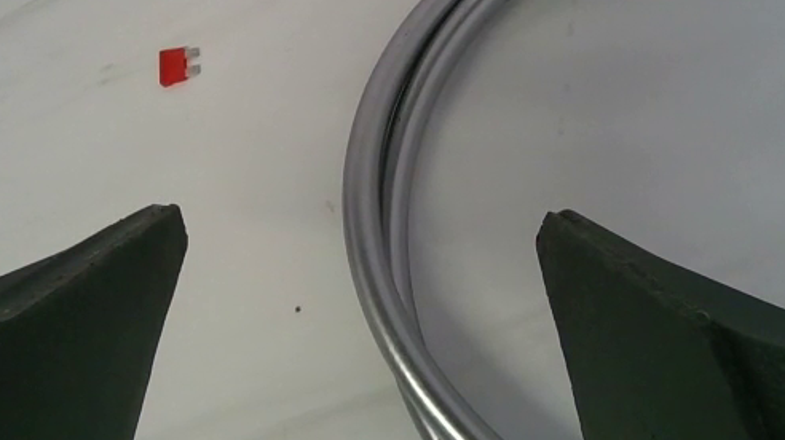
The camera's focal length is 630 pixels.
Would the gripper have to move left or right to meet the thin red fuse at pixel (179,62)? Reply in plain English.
left
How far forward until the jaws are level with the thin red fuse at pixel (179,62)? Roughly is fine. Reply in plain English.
About 15 centimetres along the axis.
